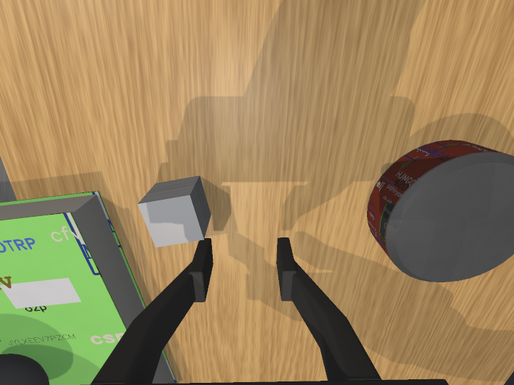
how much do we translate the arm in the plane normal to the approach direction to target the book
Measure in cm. 11.2 cm left and 2.1 cm down
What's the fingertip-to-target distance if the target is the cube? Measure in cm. 4.9 cm
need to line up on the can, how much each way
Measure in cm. 10.8 cm right and 3.3 cm up
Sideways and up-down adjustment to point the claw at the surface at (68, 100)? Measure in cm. 9.7 cm left and 8.7 cm up
